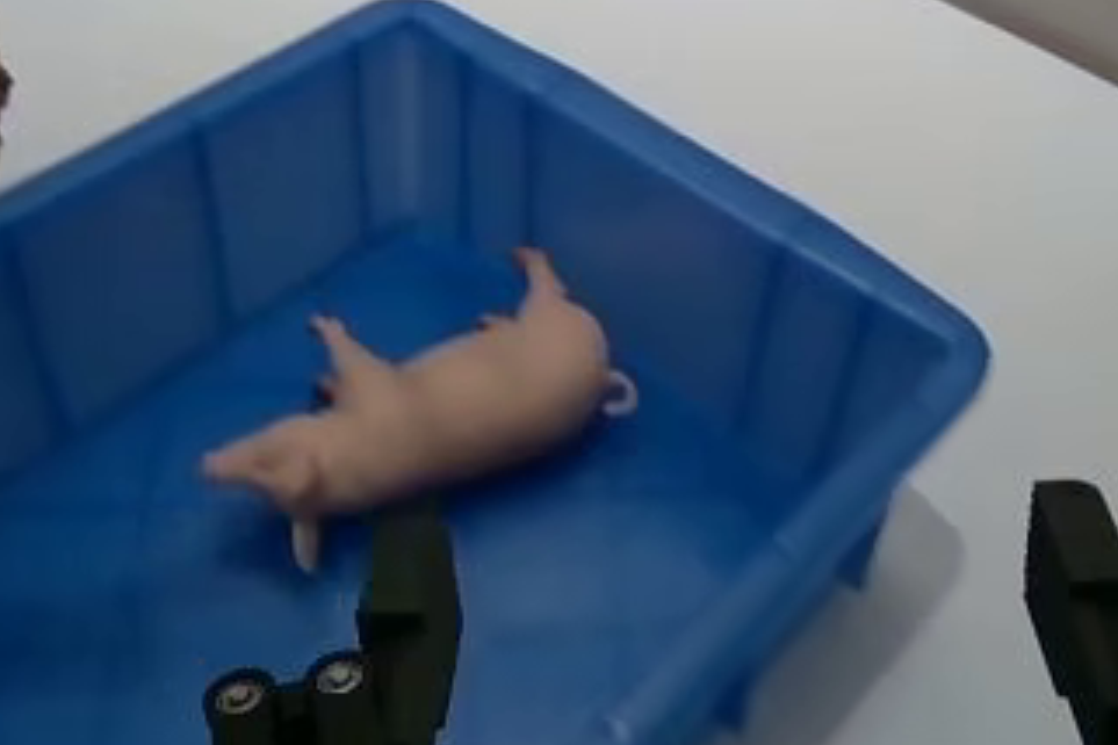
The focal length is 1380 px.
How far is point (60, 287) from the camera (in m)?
0.291
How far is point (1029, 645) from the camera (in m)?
0.312
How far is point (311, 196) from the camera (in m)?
0.344
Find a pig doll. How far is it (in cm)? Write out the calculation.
Position in the image: (492, 398)
Edges: (238, 482), (580, 309)
Span in the image = sqrt((580 - 238)^2 + (482 - 309)^2) = 383 px
Actual span ≈ 8.6 cm
Distance from the camera = focal length * actual span / span in the image = 1380 * 8.6 / 383 = 31.0 cm
